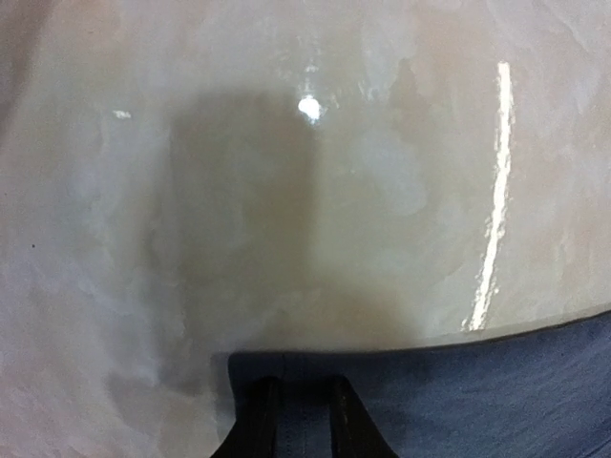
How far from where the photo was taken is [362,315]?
0.303 ft

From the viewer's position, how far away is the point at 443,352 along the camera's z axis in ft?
0.32

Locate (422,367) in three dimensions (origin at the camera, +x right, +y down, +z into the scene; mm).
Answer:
(41, 49, 99)

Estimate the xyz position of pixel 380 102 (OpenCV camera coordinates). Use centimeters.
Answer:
(2.0, -3.1, 7.8)

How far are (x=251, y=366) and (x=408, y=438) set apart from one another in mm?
75

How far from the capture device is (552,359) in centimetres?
10.7

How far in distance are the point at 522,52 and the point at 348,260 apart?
0.09 meters

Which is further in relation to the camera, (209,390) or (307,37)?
(209,390)

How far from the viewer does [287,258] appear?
8.6cm

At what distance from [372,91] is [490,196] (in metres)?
0.05

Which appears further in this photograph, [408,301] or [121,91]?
[408,301]

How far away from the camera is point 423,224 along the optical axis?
8.7cm

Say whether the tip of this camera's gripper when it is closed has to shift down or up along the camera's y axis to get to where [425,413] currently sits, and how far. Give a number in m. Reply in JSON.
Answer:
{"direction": "down", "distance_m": 0.021}

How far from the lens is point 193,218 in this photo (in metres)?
0.08

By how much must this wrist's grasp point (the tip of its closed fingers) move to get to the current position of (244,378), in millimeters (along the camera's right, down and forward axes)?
(-19, -3, 2)

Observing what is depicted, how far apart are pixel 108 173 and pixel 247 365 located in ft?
0.23

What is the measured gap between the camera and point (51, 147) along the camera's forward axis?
73 mm

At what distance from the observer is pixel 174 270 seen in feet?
0.28

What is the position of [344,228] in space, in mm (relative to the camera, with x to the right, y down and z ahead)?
(11, 1, 86)

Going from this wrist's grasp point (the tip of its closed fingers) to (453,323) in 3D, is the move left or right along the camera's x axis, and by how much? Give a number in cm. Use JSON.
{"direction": "right", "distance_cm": 5.0}

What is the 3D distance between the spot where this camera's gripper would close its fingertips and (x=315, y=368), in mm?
8

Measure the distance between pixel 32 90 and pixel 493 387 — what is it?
19.6 cm

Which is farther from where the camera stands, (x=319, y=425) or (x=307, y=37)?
(x=319, y=425)

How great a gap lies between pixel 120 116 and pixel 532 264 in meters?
0.14

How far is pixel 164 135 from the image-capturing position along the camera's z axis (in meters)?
0.08
